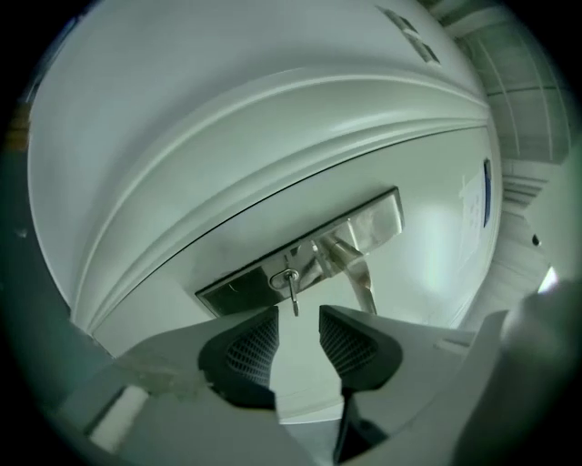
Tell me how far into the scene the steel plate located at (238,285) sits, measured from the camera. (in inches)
It's 6.4 inches away.
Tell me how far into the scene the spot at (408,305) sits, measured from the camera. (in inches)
It's 11.0 inches away.
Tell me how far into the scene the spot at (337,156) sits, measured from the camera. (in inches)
It's 5.7 inches away.
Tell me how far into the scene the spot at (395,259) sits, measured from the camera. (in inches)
It's 8.5 inches away.
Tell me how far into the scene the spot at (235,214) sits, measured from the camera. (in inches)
It's 5.5 inches away.
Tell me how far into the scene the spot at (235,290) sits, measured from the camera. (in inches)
It's 6.4 inches away.
